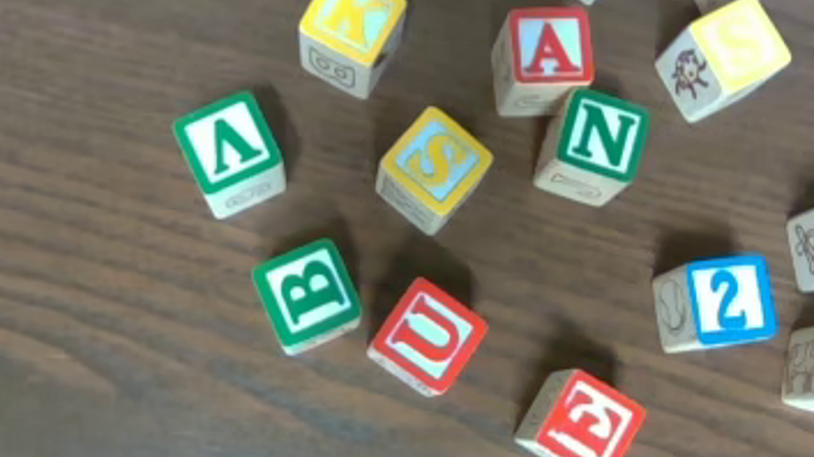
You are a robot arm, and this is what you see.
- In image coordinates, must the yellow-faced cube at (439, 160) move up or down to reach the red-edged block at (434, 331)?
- down
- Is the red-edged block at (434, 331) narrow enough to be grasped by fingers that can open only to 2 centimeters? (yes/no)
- no
